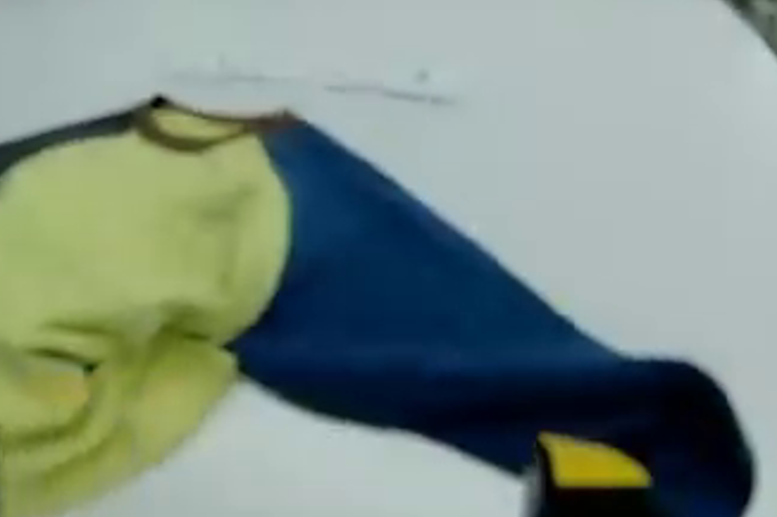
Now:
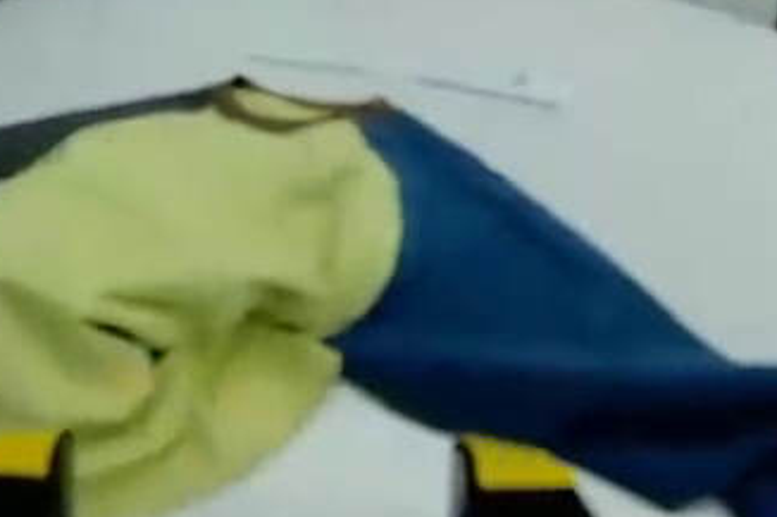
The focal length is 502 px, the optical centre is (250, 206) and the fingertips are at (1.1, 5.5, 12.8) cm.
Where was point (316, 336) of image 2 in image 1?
[216, 342]
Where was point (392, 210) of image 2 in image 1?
[282, 226]
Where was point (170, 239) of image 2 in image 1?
[96, 267]
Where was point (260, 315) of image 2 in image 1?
[173, 328]
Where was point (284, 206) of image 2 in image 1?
[192, 227]
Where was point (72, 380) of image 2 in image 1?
[22, 392]
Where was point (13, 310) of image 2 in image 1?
out of view
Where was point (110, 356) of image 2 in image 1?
[52, 374]
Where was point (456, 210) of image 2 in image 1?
[344, 221]
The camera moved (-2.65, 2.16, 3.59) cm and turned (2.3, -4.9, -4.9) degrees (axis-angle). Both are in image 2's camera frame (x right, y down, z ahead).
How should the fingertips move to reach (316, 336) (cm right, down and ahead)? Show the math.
In image 1: (216, 342)
Lens distortion: small
With the camera's turn undone = (216, 342) rotated by (-2.3, 4.9, 4.9) degrees = (246, 362)
Disparity in x = 246 - 316 = -70 px
Pixels from centre = 246 - 250 = -4 px
Depth = (focal length * move right - pixels from centre * move ahead) / disparity = (502 * (-2.65) - (-4) * 3.59) / (-70) = (-1330.3 - (-14.36)) / (-70) = -1315.94 / (-70) = 18.8 cm
Right of the camera = (x - centre x) * depth / focal length = (316 - 250) * 18.8 / 502 = 2.5 cm
Down from the camera = (y - centre y) * depth / focal length = (336 - 206) * 18.8 / 502 = 4.9 cm
Offset = (right, down, depth) - fingertips = (2.5, 4.9, 18.8) - (1.1, 5.5, 12.8) = (1.4, -0.6, 6.0) cm
Is that point where the fingertips would close? no
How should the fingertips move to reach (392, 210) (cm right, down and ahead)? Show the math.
In image 1: (282, 226)
Lens distortion: small
With the camera's turn undone = (282, 226) rotated by (-2.3, 4.9, 4.9) degrees = (323, 251)
Disparity in x = 323 - 392 = -69 px
Pixels from centre = 323 - 250 = 73 px
Depth = (focal length * move right - pixels from centre * move ahead) / disparity = (502 * (-2.65) - 73 * 3.59) / (-69) = (-1330.3 - 262.07) / (-69) = -1592.37 / (-69) = 23.1 cm
Right of the camera ~ 6.7 cm
Down from the camera ~ 0.2 cm
Offset = (right, down, depth) - fingertips = (6.7, 0.2, 23.1) - (1.1, 5.5, 12.8) = (5.6, -5.3, 10.3) cm
Is that point where the fingertips would close? no
